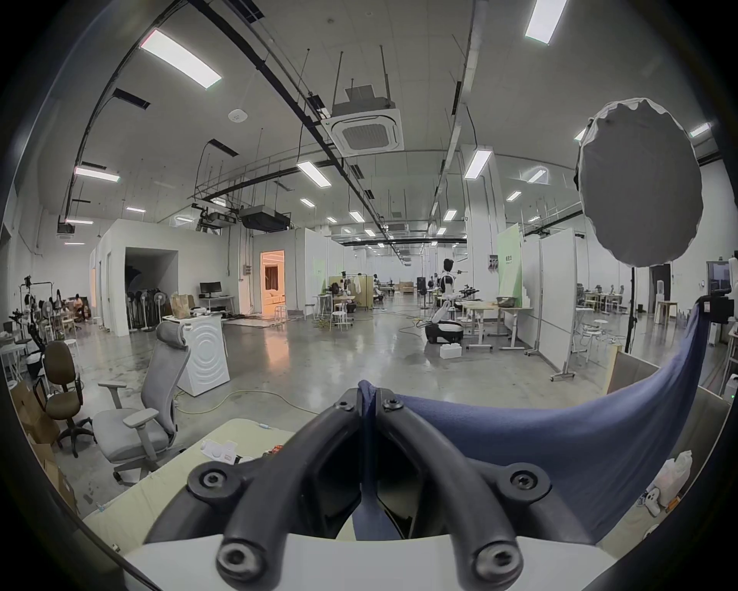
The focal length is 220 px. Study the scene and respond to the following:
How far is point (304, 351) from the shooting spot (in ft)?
11.898

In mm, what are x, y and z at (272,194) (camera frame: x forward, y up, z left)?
(6565, 3504, 3361)

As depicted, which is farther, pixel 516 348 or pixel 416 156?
pixel 416 156

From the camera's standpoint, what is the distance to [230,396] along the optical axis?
1.842m

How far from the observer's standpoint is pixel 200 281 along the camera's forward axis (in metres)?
5.755

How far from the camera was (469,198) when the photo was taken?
17.666ft

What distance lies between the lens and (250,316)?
6606mm

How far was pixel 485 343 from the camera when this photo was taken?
3.560 m

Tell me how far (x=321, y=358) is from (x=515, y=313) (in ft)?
11.033

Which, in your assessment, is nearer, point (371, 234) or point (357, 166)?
point (357, 166)

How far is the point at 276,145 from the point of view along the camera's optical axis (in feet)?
15.908

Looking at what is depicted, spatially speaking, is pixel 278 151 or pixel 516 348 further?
pixel 278 151

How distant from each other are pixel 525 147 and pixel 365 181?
5606 mm

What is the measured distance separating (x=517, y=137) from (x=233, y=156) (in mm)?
8382

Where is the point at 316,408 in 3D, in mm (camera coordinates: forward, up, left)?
(1838, -1062, 496)

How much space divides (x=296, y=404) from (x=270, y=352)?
1888 mm

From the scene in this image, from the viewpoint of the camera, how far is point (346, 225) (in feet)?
25.112

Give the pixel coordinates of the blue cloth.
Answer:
[558,451]
